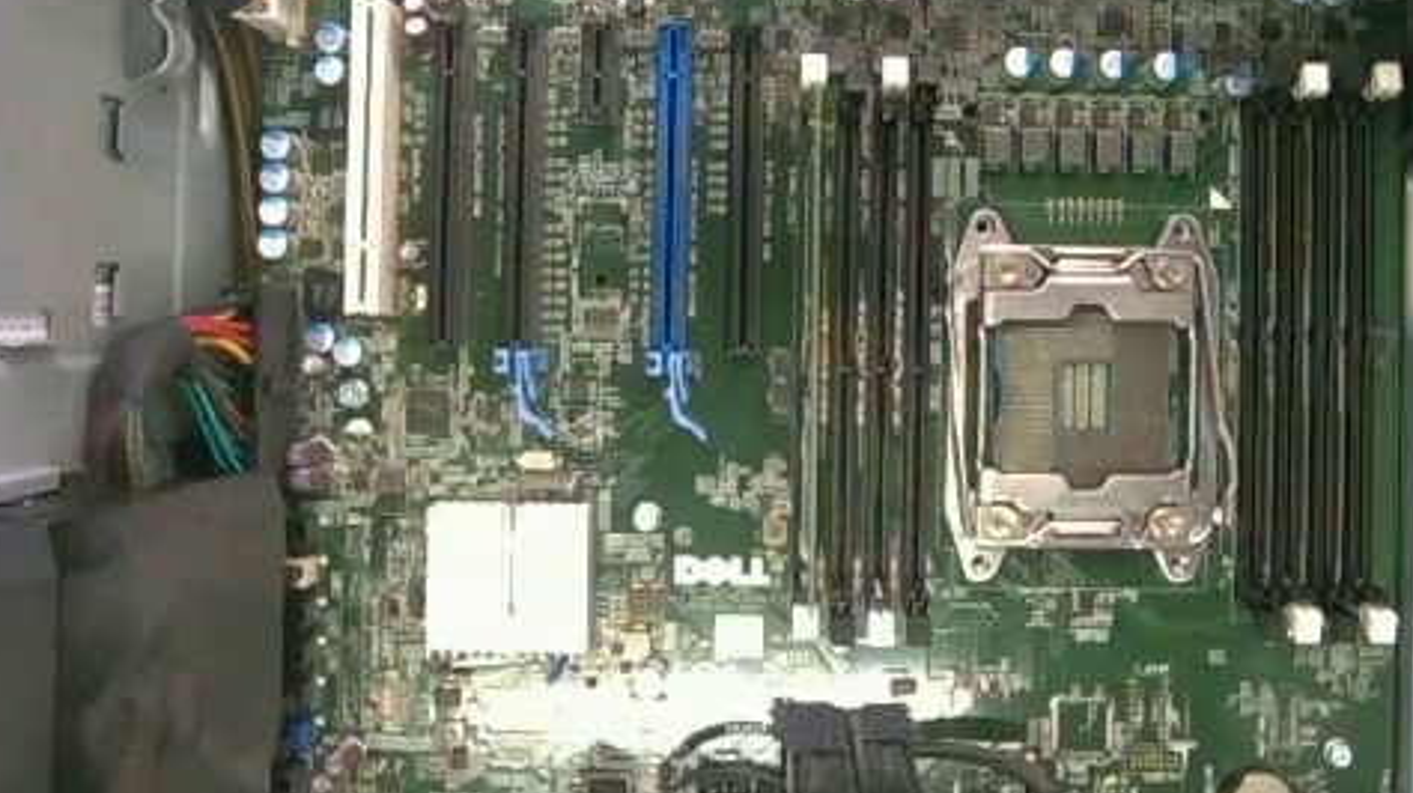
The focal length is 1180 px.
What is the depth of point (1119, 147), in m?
0.333
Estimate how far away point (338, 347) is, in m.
0.324
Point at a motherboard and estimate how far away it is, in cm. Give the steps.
Pixel: (851, 290)
Opposite edges: (302, 353), (1393, 353)
Span in pixels = 1393 − 302 = 1091 px
True span ≈ 30.8 cm
Distance = focal length × true span / span in pixels = 1180 × 30.8 / 1091 = 33.3 cm
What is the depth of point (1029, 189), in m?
0.334
